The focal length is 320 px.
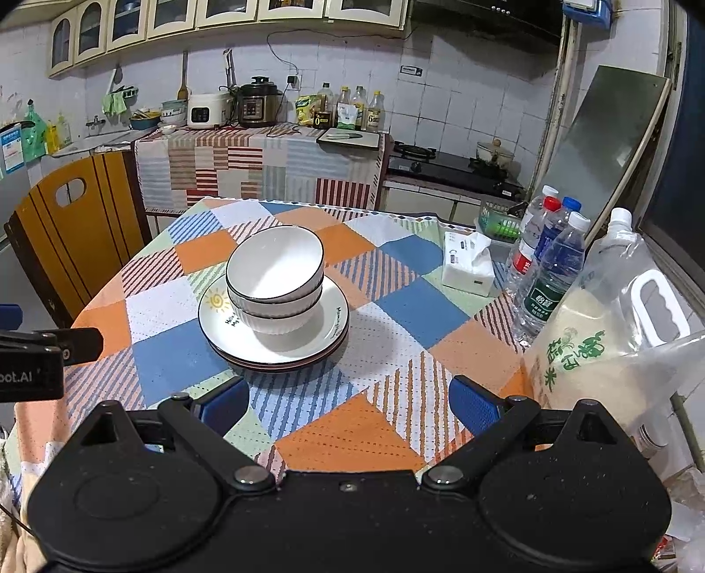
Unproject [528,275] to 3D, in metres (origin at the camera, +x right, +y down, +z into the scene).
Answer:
(0.308, -0.054, 0.501)

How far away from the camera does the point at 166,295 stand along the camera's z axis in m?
0.504

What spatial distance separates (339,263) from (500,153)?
4.307 feet

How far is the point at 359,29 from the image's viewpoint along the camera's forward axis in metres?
1.226

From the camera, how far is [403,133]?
65.28 inches

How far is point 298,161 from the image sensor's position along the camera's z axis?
1410mm

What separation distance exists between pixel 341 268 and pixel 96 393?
1.518ft

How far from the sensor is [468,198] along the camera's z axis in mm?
1440

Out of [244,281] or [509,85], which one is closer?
[244,281]

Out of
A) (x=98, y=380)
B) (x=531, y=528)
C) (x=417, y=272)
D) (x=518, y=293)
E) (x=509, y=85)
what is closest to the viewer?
(x=531, y=528)

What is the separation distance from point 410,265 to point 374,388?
30.6 cm

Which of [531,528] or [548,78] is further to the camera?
[548,78]

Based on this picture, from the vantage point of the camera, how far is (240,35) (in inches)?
52.23

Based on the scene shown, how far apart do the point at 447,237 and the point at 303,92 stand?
1.470 m

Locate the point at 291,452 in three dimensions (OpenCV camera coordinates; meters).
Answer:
(-0.061, 0.158, 0.330)

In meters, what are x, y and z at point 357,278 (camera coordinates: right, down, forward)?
(0.018, -0.051, 0.587)

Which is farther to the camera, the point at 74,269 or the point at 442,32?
the point at 442,32

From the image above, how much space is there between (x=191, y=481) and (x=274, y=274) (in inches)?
13.43

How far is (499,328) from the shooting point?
51.5 cm

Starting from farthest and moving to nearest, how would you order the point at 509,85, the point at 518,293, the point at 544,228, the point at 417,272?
the point at 509,85 > the point at 417,272 > the point at 518,293 > the point at 544,228

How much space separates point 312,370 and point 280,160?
1.283 meters

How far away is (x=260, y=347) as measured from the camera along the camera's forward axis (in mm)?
407

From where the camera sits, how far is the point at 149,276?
537 millimetres
